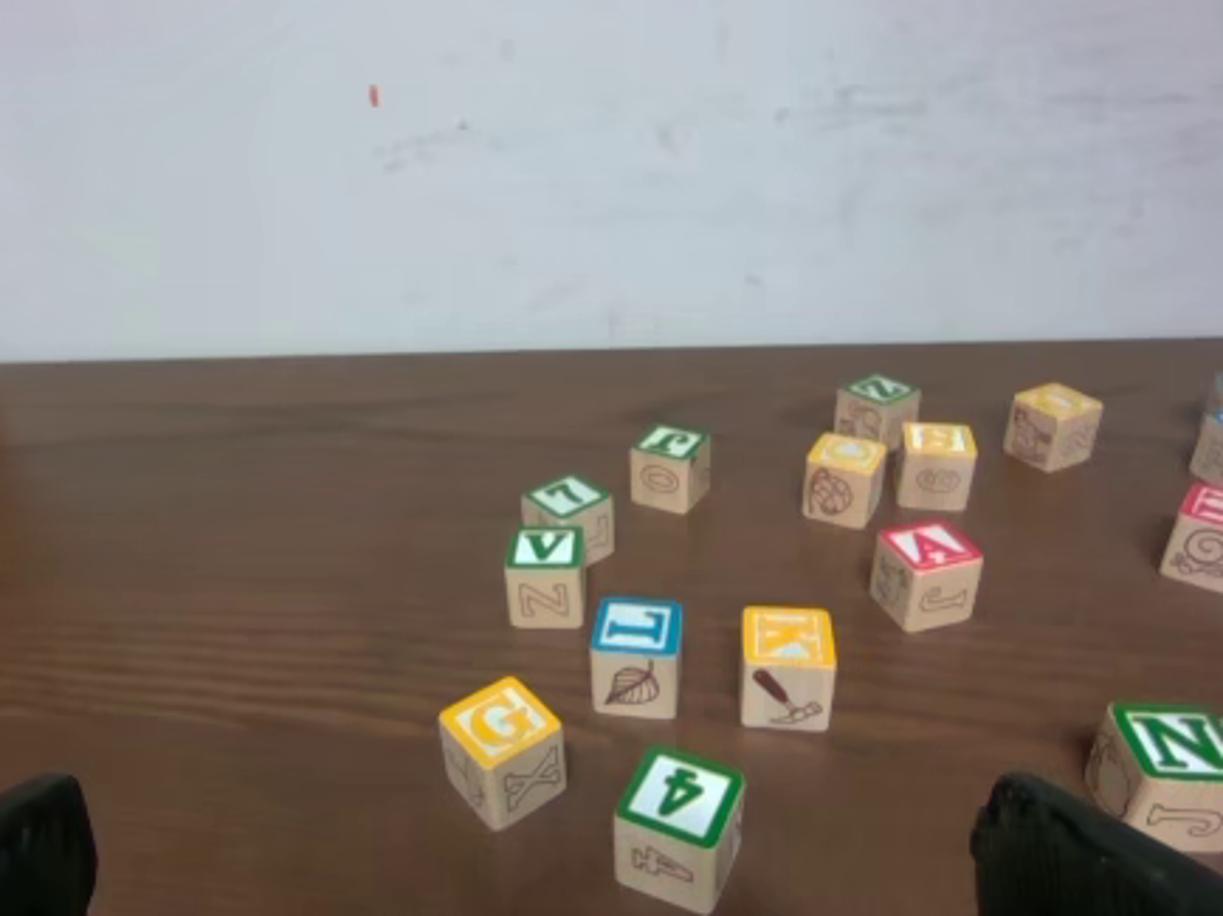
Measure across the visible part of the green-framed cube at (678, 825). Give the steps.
Physical size ≈ 4.2 cm
Edges: (655, 897), (701, 758)
Size in pixels = √((701 - 655)² + (897 - 758)²) = 146 px
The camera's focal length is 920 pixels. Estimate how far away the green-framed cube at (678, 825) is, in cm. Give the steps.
Distance = focal length × physical size / size in pixels = 920 × 4.2 / 146 = 26.5 cm
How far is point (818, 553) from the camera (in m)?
0.405
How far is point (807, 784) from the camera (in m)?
0.298
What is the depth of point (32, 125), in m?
0.605
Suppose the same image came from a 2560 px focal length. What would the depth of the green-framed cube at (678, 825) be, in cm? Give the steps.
Distance = focal length × physical size / size in pixels = 2560 × 4.2 / 146 = 73.6 cm
